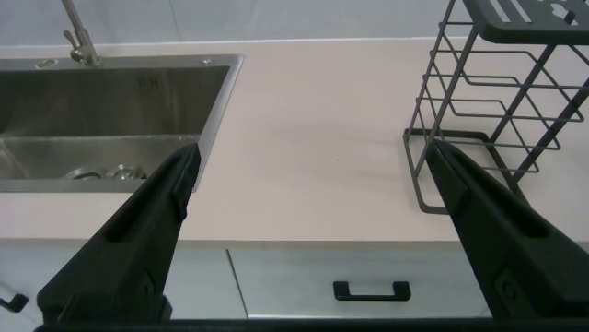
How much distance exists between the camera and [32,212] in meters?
0.359

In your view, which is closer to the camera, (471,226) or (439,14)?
(471,226)

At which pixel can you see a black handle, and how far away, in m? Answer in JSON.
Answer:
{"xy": [371, 298], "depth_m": 0.406}

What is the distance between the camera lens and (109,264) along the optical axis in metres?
0.071

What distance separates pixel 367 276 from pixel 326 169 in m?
0.149

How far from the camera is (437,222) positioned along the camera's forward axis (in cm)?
33.6

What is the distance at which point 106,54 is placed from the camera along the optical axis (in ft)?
2.322

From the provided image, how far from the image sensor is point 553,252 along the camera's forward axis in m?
0.073

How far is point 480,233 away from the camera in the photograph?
0.305ft

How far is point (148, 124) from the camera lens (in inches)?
28.07

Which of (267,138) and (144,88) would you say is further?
(144,88)

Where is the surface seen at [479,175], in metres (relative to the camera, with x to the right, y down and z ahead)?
(0.062, 0.002, 0.100)

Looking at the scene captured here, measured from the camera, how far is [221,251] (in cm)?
35.7

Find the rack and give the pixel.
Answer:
(498,110)

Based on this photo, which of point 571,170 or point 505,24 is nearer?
point 505,24

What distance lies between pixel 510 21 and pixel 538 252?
0.227 metres

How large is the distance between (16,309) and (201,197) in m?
0.369

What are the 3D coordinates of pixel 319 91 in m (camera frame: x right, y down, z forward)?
(0.047, -0.144, 0.554)

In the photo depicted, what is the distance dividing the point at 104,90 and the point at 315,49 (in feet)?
1.603
